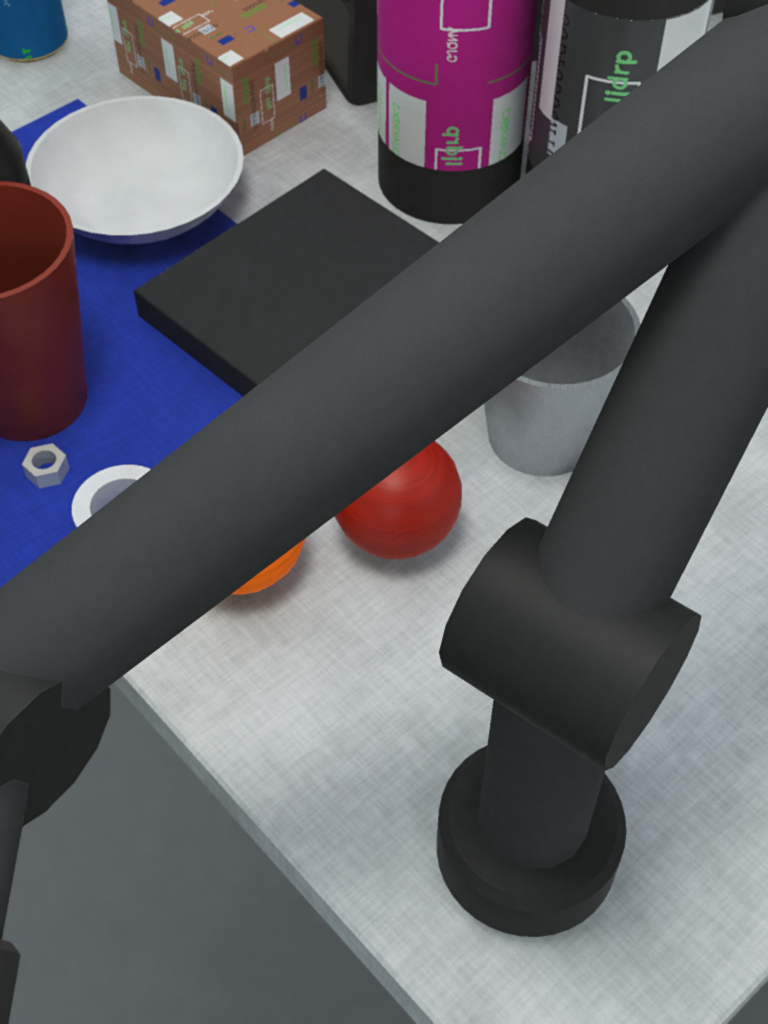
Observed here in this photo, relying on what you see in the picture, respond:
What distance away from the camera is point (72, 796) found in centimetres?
156.6

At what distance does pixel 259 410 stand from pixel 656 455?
0.377 ft

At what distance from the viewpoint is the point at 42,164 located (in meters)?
0.807

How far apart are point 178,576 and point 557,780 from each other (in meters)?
0.164

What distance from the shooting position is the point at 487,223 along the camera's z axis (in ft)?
1.205

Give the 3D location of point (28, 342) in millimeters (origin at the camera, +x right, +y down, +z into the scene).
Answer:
(-169, -81, 644)

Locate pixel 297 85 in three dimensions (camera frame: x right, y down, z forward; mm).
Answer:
(-54, -267, 848)

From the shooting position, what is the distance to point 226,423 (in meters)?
0.386

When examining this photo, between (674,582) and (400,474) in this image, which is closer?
(674,582)

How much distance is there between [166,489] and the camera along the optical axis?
0.386m

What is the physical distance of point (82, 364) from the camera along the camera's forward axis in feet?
2.297

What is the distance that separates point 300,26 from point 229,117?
69 millimetres

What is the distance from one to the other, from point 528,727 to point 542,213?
0.569ft

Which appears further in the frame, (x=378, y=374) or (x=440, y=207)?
(x=440, y=207)

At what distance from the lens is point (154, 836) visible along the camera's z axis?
1536 millimetres

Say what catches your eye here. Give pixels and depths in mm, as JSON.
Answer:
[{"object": "nut", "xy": [42, 458], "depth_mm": 695}, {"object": "bowl", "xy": [137, 167], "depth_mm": 836}]

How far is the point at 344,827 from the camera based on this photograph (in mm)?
579

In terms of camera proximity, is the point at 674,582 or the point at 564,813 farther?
the point at 564,813
